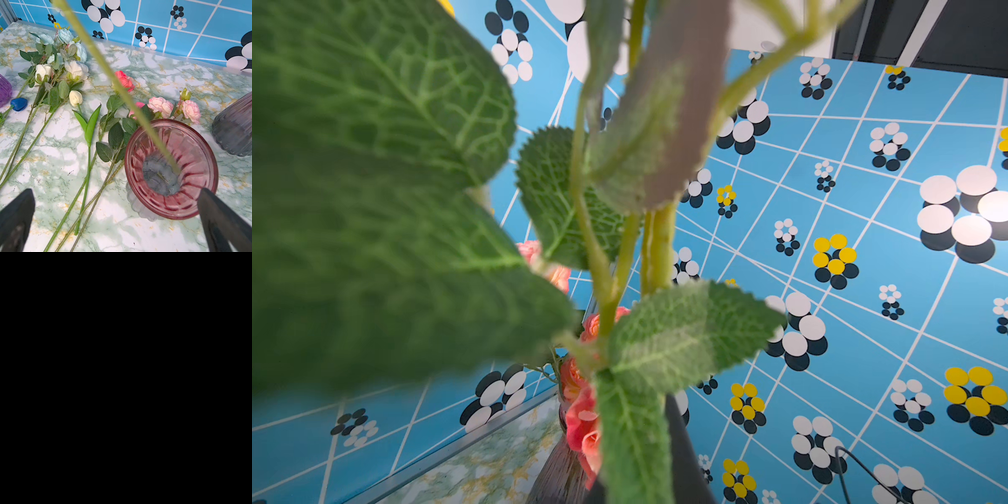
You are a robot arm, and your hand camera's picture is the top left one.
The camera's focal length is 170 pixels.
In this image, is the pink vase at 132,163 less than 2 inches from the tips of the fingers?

Nope

